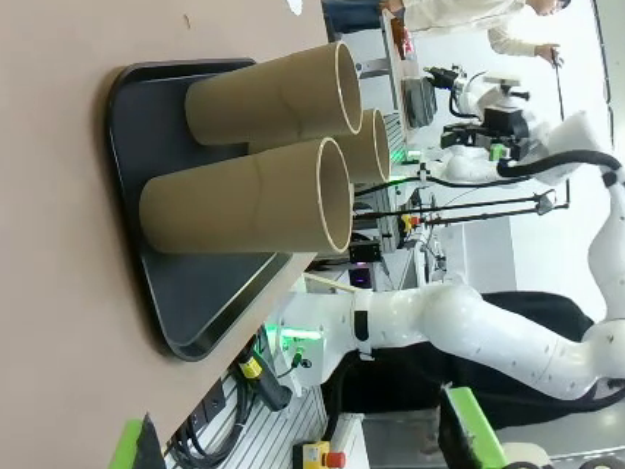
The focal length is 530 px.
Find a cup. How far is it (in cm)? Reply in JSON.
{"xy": [296, 97], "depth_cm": 45.7}
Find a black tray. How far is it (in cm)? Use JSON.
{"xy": [195, 295], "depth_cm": 48.8}
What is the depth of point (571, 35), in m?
3.195
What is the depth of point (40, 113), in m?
0.319
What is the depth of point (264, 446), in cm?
91.0
